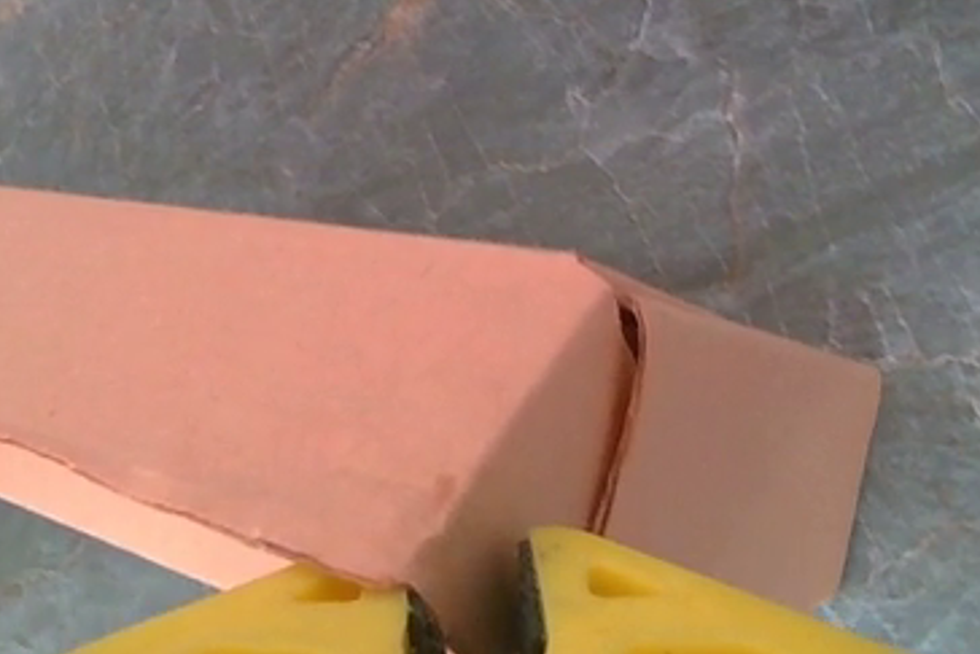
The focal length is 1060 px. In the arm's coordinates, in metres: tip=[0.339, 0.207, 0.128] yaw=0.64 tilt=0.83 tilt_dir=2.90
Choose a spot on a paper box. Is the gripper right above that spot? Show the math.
Paper box: at (232, 394)
Going straight down, the gripper lands at: (483, 578)
Error right in the image ≈ -0.024 m
Error up in the image ≈ 0.016 m
Image right, in the arm's axes = (cos(yaw), sin(yaw)) = (cos(0.64), sin(0.64)) = (0.802, 0.597)
Image up, in the arm's axes = (-sin(yaw), cos(yaw)) = (-0.597, 0.802)
Move = error right × image right + error up × image up = -0.024 × (0.802, 0.597) + 0.016 × (-0.597, 0.802) = (-0.029, -0.001) m
Target = tip + move = (0.339, 0.207) + (-0.029, -0.001) = (0.310, 0.206) m
Length of the move = √((-0.029)² + (-0.001)²) = 0.029 m
Lined up (within 0.02 m)? 0.029 ≥ 0.02, so no
